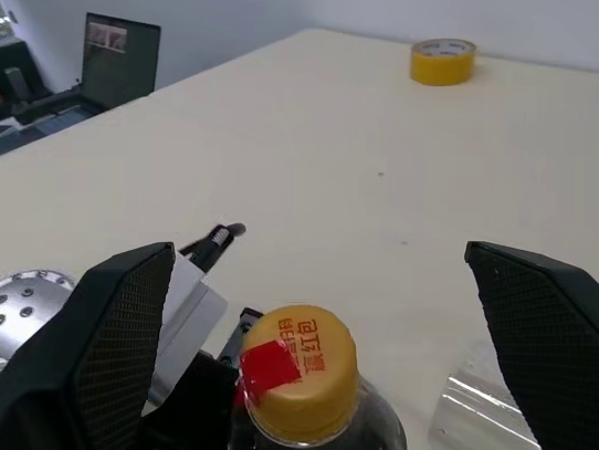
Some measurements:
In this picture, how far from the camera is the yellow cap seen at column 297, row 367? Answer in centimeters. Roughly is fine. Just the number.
11
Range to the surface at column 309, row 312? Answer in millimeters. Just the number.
120
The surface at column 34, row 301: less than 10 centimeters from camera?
no
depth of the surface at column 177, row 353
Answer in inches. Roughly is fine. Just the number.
6
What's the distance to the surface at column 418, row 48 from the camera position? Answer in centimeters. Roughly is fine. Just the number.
62
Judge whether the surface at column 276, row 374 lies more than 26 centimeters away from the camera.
no
